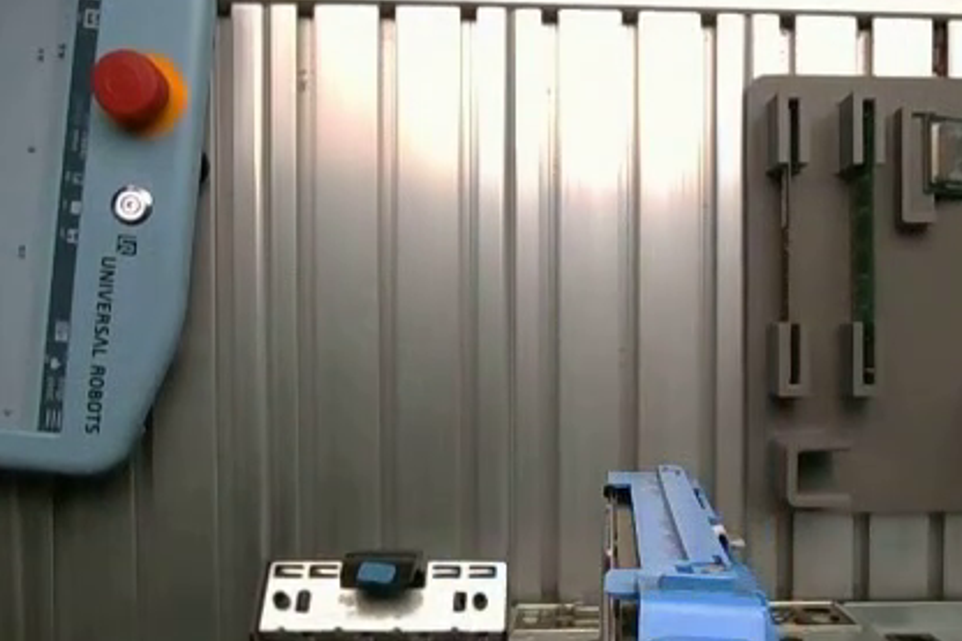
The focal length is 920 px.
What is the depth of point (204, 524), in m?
0.44
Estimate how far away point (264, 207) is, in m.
0.44
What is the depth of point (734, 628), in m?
0.11
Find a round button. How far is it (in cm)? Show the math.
Position in the image: (132, 89)
Opposite edges: (105, 112), (154, 63)
Apparent size = √((154 − 105)² + (112 − 63)²) = 69 px
Physical size ≈ 2.9 cm
Depth = focal length × physical size ÷ apparent size = 920 × 2.9 ÷ 69 = 38.7 cm
